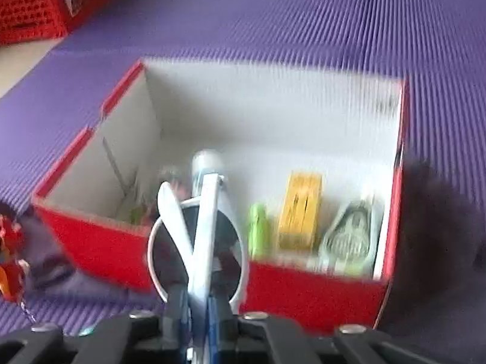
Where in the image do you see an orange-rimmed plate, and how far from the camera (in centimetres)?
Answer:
orange-rimmed plate not found
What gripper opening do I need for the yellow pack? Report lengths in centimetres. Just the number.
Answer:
3.4
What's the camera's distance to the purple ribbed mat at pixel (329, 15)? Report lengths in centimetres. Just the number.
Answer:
76.0
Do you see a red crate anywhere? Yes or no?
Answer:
yes
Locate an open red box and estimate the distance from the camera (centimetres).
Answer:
(304, 292), 28.5cm
